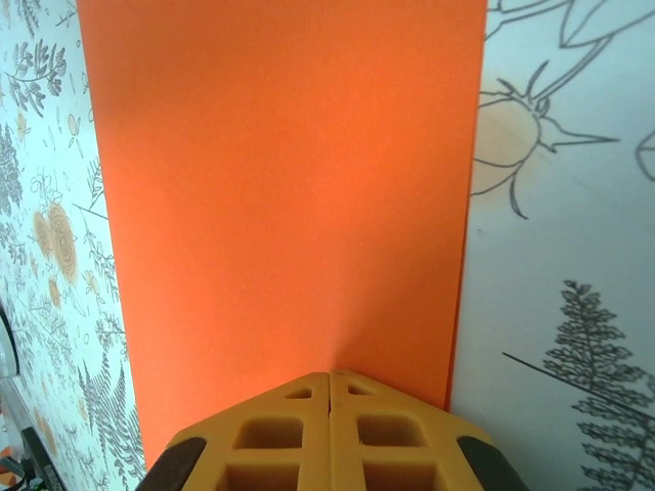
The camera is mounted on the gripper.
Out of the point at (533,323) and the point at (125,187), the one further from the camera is the point at (125,187).
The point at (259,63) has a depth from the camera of 9 cm.
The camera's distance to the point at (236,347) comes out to 12 cm.
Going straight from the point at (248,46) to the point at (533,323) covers 8 cm.
